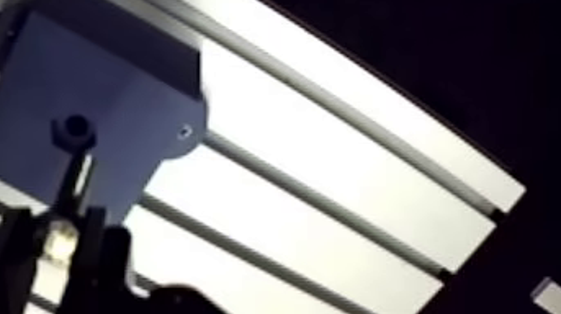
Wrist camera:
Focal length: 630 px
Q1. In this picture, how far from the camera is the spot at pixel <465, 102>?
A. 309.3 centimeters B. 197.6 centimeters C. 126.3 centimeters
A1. C

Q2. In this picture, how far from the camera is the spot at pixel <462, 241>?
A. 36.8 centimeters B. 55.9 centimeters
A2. A

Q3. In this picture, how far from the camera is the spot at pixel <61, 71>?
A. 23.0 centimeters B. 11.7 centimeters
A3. A

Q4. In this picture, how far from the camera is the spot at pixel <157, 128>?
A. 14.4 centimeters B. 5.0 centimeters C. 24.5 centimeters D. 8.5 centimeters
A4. C

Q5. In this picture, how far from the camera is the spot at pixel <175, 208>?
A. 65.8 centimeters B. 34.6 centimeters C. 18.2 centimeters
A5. B

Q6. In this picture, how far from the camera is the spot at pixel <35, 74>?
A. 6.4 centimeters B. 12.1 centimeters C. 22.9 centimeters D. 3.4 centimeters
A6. C

